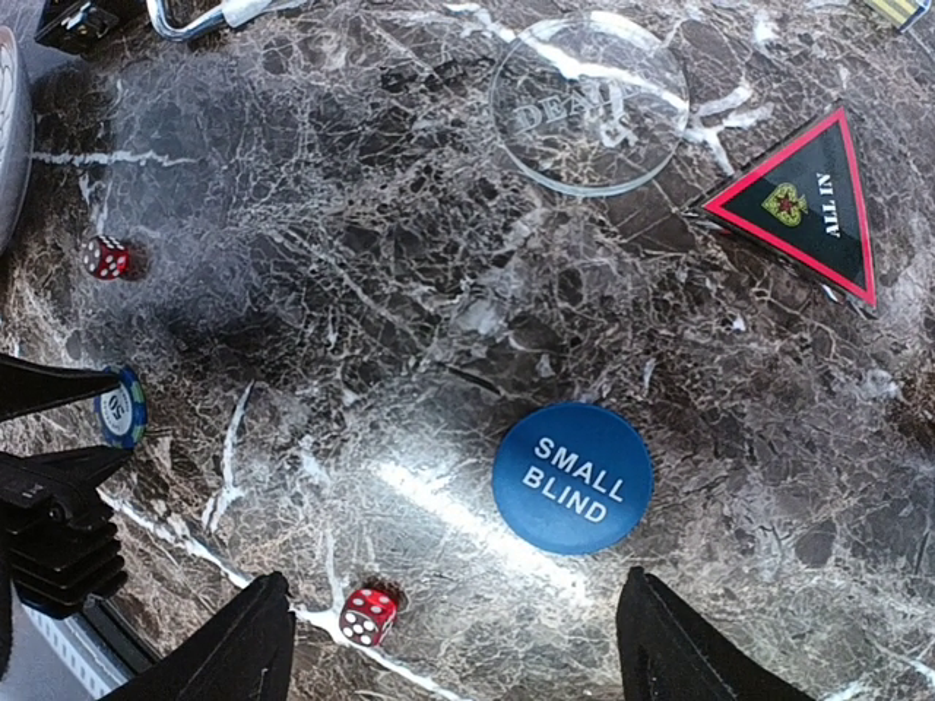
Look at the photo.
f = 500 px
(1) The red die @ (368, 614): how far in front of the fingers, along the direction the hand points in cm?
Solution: 3.8
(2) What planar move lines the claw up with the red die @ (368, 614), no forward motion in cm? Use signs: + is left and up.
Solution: +2.9, -6.0
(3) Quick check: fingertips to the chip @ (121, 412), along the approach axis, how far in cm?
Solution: 10.1
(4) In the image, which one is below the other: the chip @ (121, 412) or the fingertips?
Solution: the fingertips
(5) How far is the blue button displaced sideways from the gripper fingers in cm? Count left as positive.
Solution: -3.5
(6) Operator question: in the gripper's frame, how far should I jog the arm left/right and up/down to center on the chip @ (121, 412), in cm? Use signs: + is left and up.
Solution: +15.3, -2.2
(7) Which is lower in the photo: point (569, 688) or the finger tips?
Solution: point (569, 688)
